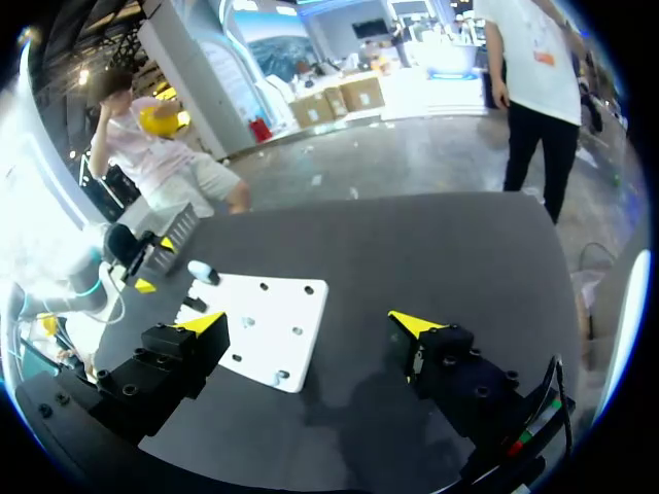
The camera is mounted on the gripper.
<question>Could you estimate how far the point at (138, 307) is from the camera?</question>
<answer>around 45.0 cm</answer>
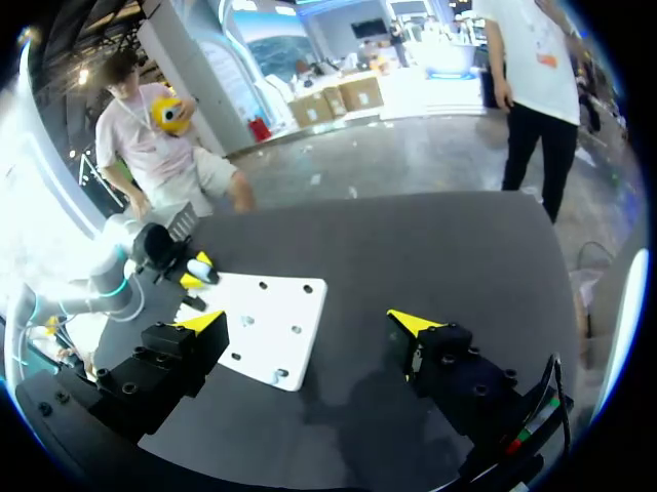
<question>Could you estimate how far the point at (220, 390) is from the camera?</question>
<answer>around 24.1 cm</answer>
